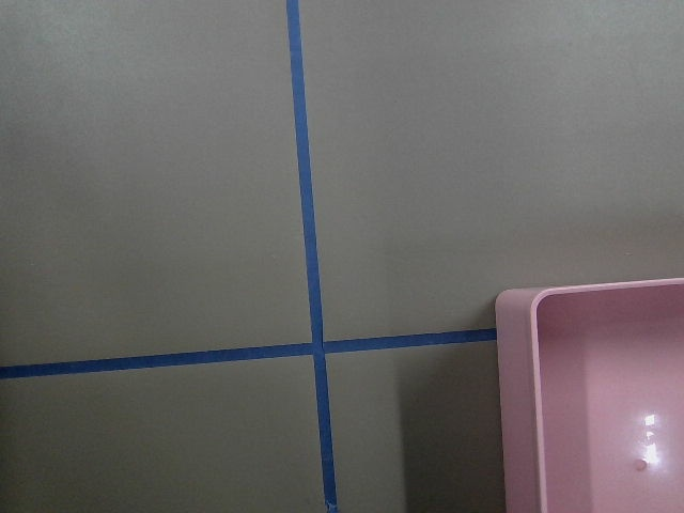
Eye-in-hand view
3D dist the spot at pixel x=95, y=24 to the spot at pixel x=121, y=487: 38.8 cm
the spot at pixel x=204, y=253 depth estimate: 41.4 cm
the spot at pixel x=121, y=487 camera depth: 41.5 cm
spatial distance the spot at pixel x=204, y=253 to the spot at pixel x=574, y=274: 30.9 cm
the spot at pixel x=95, y=24 distance from viewpoint: 41.2 cm
the spot at pixel x=462, y=414 depth estimate: 41.7 cm
the spot at pixel x=193, y=75 observed depth: 41.3 cm
